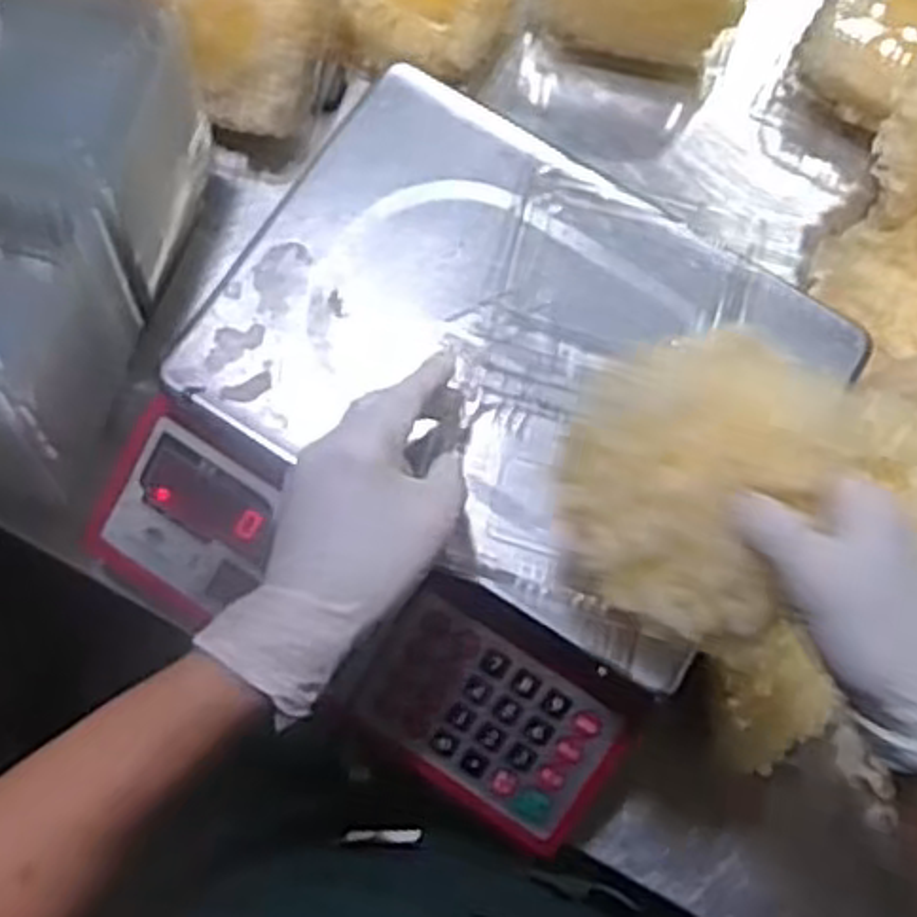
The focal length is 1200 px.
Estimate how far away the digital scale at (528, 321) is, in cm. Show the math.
Edge pixels: (668, 216), (351, 720)
True size: about 31.1 cm
Apparent size = sqrt((668 - 351)^2 + (720 - 216)^2) = 595 px
Distance = focal length * true size / apparent size = 1200 * 31.1 / 595 = 62.7 cm
